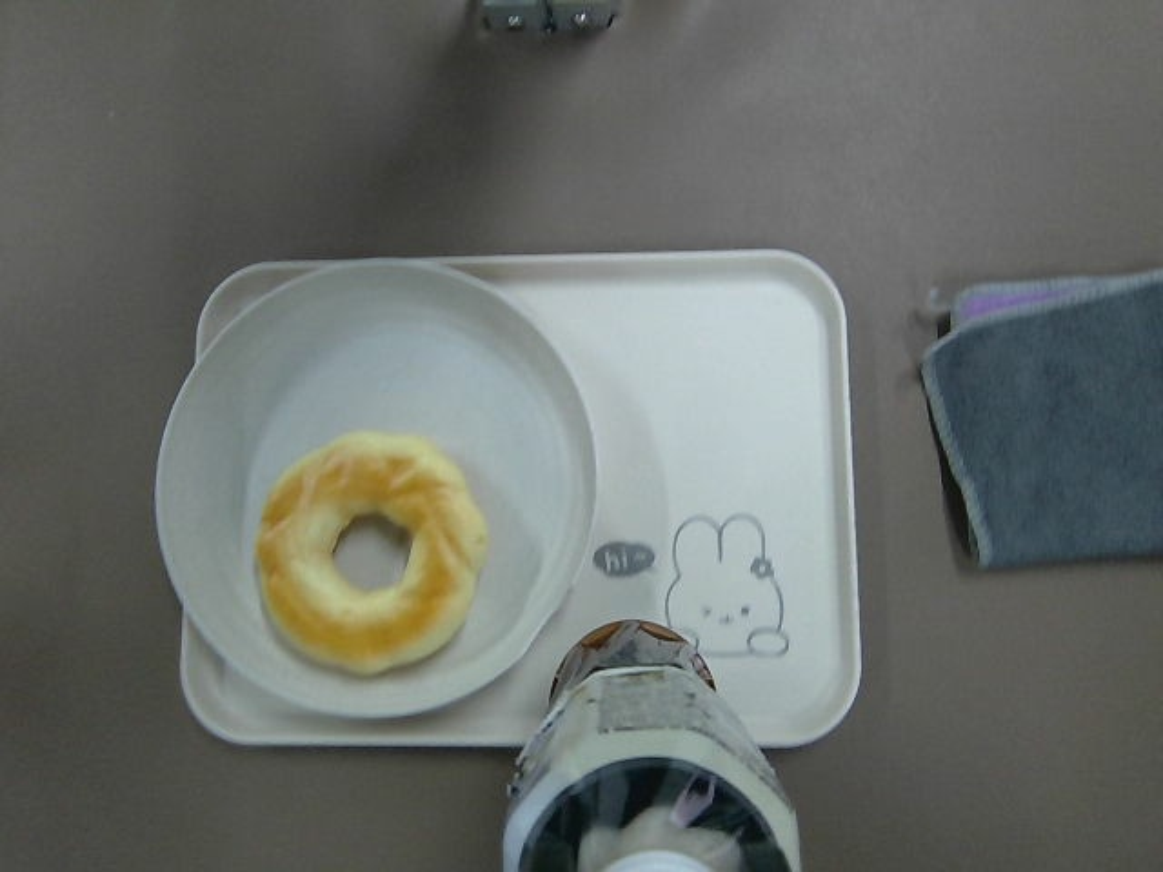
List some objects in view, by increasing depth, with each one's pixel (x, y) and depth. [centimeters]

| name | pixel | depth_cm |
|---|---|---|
| donut bread | [404, 478] | 36.5 |
| gray cloth | [1045, 398] | 37.8 |
| white rectangular tray | [715, 386] | 39.5 |
| white plate | [431, 349] | 39.9 |

